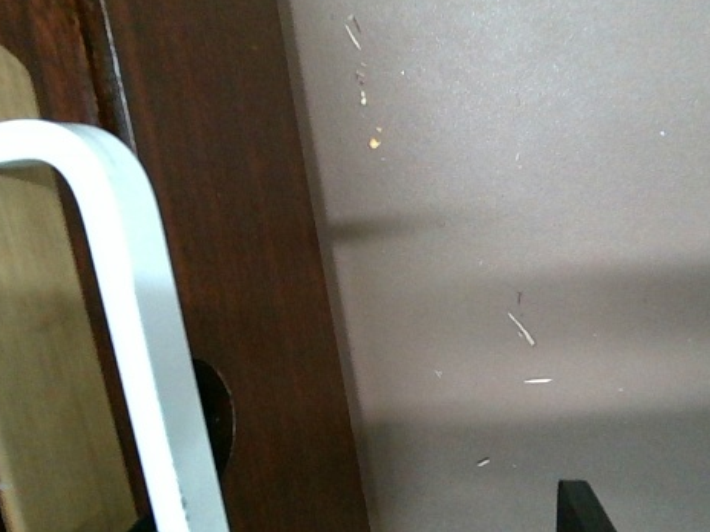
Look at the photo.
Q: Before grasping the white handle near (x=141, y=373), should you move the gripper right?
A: No.
